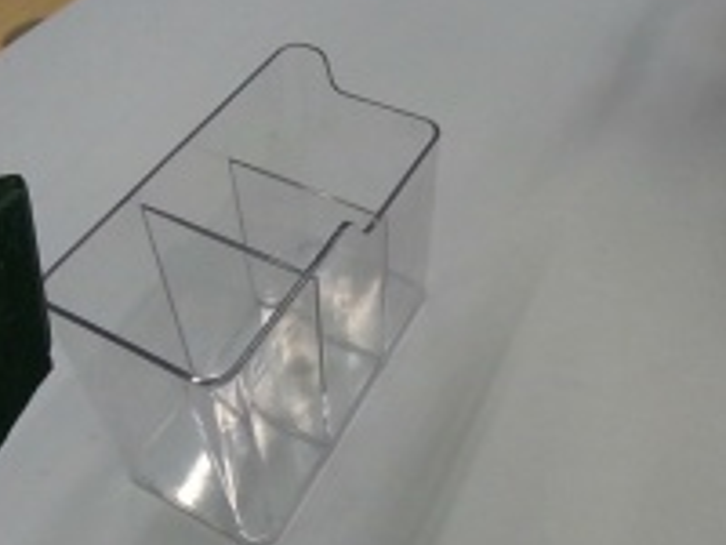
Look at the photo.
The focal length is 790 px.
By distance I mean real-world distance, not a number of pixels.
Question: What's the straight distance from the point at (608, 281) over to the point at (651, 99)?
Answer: 127 mm

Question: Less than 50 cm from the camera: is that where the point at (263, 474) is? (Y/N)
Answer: Y

